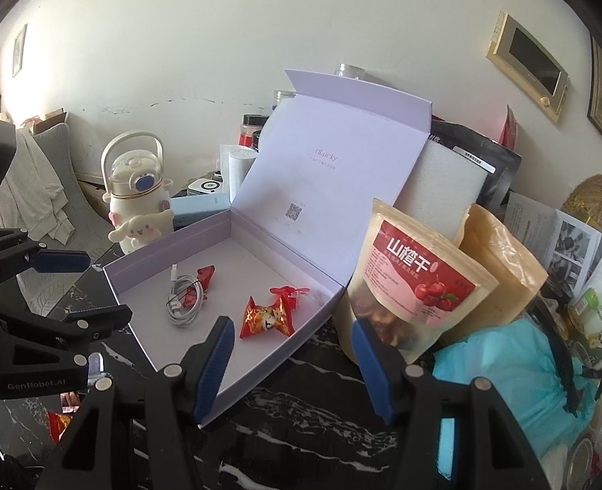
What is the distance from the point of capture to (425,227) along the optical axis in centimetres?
19.0

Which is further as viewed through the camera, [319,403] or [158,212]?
[158,212]

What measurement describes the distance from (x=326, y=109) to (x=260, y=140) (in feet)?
0.397

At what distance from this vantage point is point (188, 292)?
28.8 cm

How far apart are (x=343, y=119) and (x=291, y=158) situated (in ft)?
0.299

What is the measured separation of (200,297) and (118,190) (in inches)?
6.90

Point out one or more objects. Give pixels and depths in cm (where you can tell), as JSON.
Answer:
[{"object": "plain brown bag", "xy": [501, 267], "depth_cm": 20.0}, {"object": "blue plastic bag", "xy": [509, 373]}]

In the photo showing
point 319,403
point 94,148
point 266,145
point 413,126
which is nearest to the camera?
point 319,403

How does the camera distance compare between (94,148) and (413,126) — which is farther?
(94,148)

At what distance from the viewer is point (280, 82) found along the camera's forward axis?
444 mm

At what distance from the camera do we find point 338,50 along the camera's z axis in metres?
0.379

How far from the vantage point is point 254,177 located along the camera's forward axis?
35.8cm

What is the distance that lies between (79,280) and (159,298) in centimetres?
16.0

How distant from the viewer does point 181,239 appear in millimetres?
326

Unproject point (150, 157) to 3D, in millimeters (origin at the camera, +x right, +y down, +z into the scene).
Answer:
(-196, -117, 271)

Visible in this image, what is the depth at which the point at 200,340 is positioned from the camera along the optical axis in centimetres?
25.3

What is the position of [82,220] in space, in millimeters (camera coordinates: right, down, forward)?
(-783, -102, 642)

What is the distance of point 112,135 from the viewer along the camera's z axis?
0.600 m
